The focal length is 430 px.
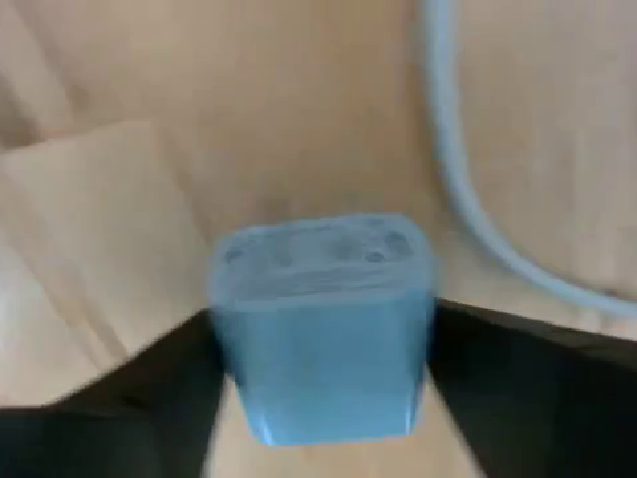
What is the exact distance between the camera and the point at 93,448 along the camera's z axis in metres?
0.040

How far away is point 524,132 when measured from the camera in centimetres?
9.0

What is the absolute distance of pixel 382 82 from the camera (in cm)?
8.2

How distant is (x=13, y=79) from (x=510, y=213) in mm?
105

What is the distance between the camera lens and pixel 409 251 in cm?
8.6

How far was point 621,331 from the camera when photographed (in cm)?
12.1

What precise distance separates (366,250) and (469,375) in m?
0.030

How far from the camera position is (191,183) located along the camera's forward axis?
0.090 meters

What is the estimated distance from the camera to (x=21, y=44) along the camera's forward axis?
0.073 metres

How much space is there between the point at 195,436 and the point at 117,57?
70 millimetres

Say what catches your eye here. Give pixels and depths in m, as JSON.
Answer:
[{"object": "charger block", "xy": [323, 319], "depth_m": 0.082}]

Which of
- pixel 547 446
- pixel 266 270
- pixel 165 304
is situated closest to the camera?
pixel 547 446

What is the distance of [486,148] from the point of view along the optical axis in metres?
0.091

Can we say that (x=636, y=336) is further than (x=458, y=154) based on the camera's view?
Yes

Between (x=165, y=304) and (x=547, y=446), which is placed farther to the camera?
(x=165, y=304)

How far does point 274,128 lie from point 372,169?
22 millimetres

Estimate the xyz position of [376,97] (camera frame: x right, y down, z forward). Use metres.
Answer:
(0.011, -0.027, 0.084)

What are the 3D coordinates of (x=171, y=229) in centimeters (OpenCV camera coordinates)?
(-3.3, -0.2, 9.5)
